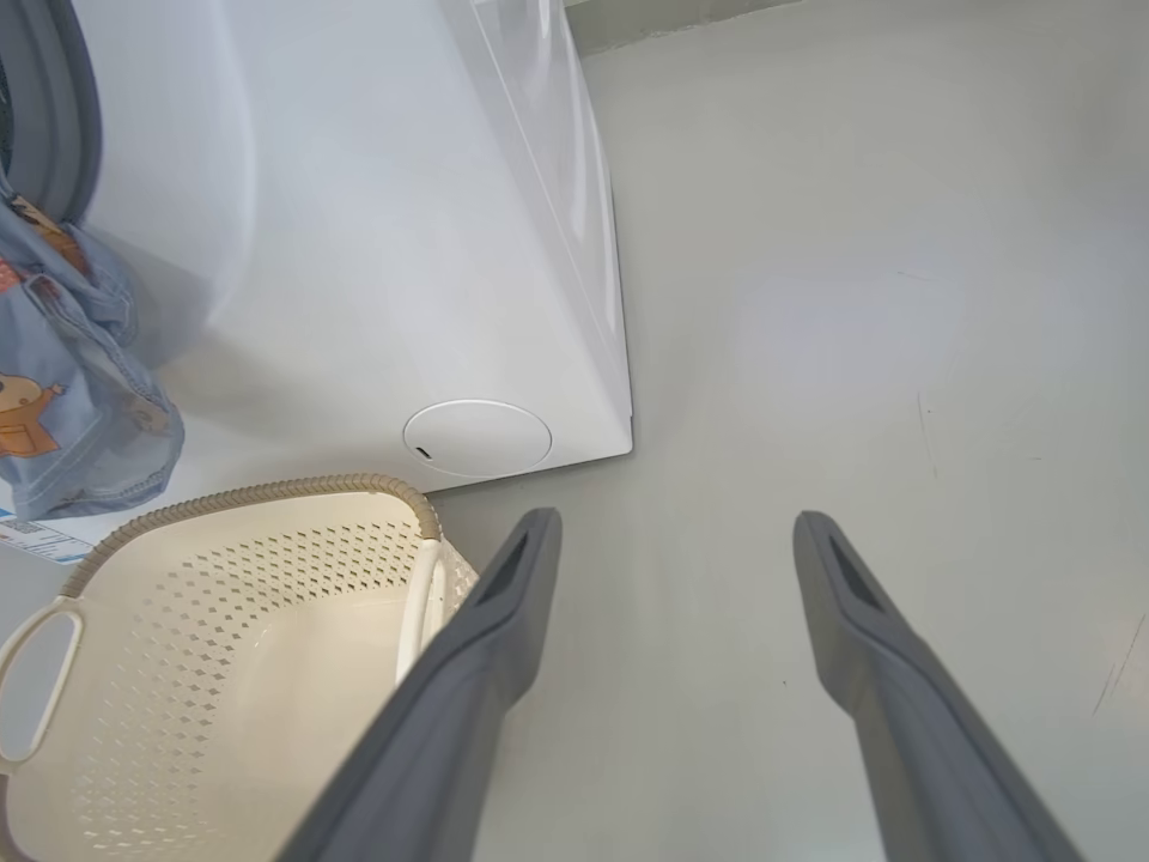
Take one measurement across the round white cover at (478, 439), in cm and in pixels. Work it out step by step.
Actual size ≈ 10.8 cm
Opposite edges: (403, 439), (552, 439)
Size in the image = 552 − 403 = 149 px
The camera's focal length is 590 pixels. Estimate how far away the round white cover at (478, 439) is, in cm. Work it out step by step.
Depth = focal length × actual size / size in the image = 590 × 10.8 / 149 = 42.8 cm
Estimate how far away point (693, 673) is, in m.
0.39
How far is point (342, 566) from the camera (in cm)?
45.2
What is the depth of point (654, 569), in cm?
43.6
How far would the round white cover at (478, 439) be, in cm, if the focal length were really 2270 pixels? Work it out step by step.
Depth = focal length × actual size / size in the image = 2270 × 10.8 / 149 = 164.5 cm
